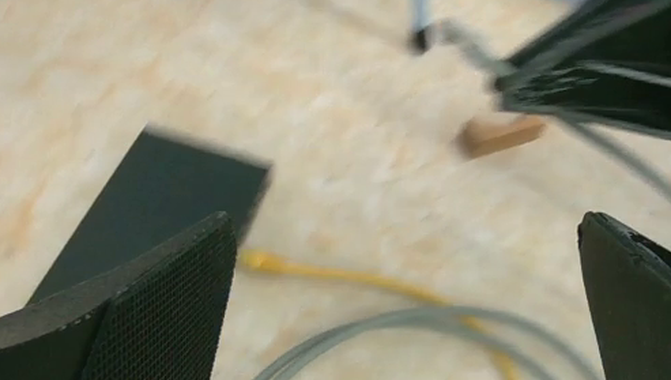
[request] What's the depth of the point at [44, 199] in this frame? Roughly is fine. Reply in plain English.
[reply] That's 0.44 meters.
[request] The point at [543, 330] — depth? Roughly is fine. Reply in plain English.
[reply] About 0.43 meters.
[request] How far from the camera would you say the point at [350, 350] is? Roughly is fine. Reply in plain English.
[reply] Estimated at 0.40 meters.
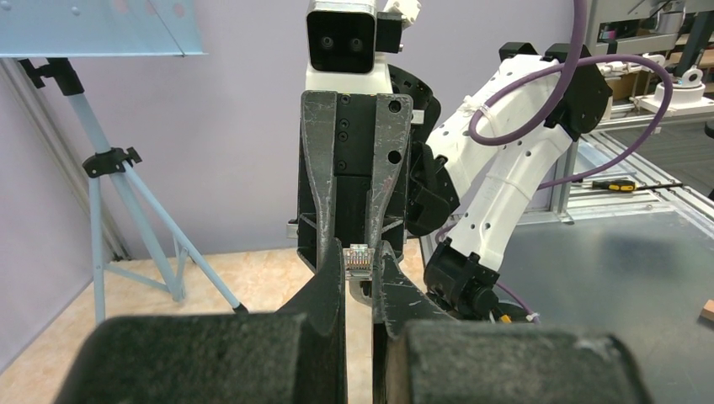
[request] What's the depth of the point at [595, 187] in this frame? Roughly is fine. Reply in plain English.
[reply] That's 0.83 meters.
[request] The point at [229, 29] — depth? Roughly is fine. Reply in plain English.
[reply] About 0.64 meters.
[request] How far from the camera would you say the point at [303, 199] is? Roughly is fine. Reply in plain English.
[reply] Estimated at 0.23 meters.
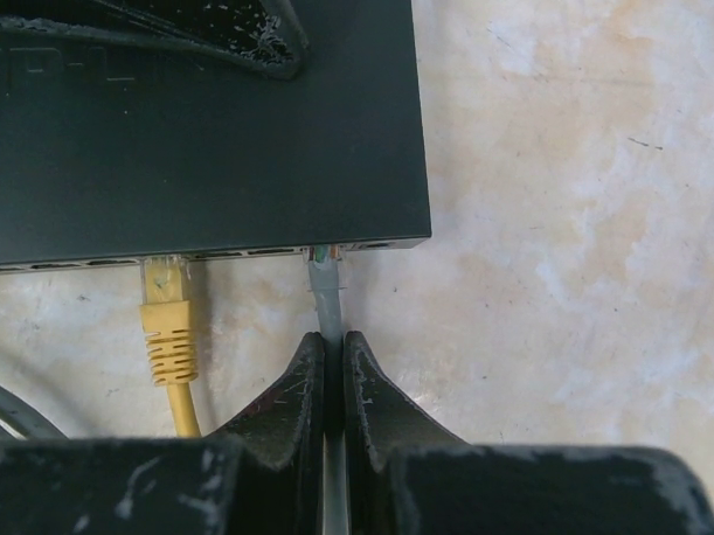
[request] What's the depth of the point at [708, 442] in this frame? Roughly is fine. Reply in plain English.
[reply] That's 0.16 meters.
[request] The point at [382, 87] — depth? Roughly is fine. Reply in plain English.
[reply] About 0.14 meters.
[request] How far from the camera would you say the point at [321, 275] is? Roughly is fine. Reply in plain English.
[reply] Estimated at 0.14 meters.
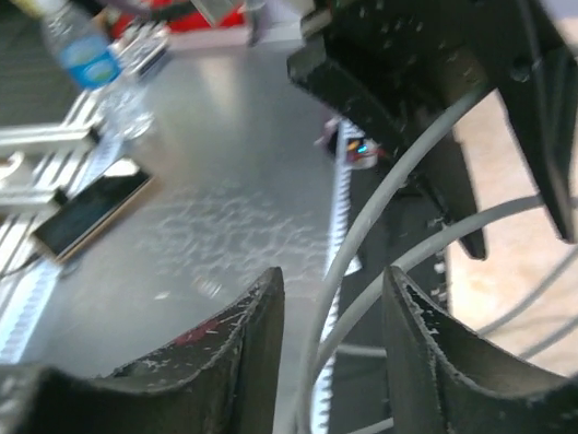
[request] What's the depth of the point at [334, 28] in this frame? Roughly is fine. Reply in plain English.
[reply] That's 0.17 meters.
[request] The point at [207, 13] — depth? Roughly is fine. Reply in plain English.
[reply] About 0.14 meters.
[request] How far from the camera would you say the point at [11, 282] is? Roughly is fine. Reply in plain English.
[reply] Estimated at 0.64 meters.
